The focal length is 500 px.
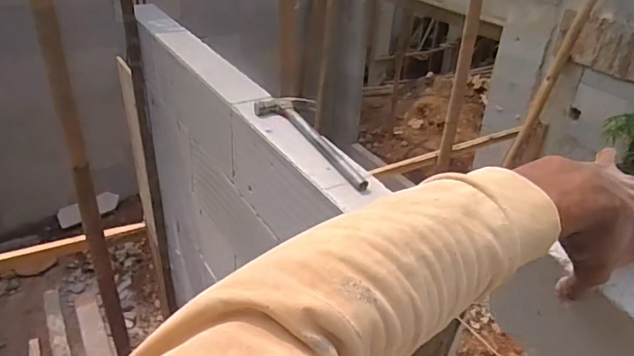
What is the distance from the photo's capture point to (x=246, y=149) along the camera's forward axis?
3.447 ft

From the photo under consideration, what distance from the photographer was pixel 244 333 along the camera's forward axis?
0.175 metres

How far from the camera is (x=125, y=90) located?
2.002 m

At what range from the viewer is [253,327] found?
0.179 metres

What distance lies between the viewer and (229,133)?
3.649 feet

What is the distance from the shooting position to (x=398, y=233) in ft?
0.759

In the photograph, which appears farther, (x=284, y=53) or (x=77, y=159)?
(x=284, y=53)

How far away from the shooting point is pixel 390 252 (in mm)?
224

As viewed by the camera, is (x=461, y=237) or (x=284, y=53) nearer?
(x=461, y=237)

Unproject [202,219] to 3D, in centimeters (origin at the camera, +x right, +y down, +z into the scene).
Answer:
(-34.5, 12.6, 150.6)

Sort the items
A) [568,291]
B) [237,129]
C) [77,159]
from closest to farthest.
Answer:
[568,291] < [237,129] < [77,159]

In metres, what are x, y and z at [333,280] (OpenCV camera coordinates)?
(0.007, 0.041, 0.199)

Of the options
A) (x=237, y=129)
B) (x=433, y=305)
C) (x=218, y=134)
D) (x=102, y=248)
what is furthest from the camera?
(x=102, y=248)

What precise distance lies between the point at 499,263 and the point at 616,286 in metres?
0.193

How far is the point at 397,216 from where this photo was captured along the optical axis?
23.8 cm

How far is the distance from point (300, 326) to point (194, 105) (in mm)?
1193

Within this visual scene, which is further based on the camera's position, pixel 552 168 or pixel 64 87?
pixel 64 87

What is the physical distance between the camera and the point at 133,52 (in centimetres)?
172.6

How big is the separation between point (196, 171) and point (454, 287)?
1262mm

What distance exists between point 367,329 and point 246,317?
49 mm

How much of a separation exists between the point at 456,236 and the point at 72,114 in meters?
1.990

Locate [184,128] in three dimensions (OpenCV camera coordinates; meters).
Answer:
(-0.386, -0.144, 1.451)

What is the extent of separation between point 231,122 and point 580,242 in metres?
0.828
